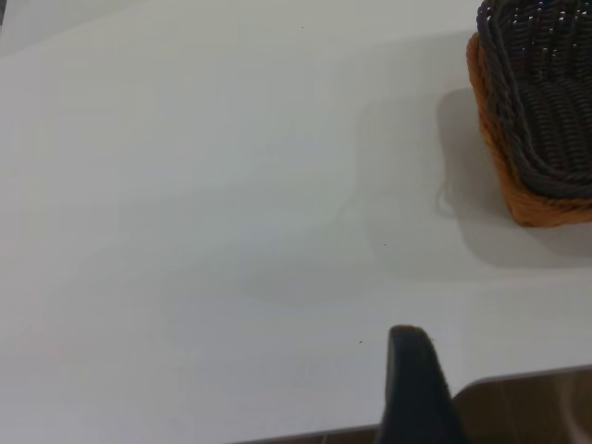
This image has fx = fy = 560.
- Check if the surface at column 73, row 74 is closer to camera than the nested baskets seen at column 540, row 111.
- No.
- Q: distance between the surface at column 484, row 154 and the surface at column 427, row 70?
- 11.5 cm.
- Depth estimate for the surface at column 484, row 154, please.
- 54.6 cm.
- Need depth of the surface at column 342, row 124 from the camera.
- 57.2 cm.
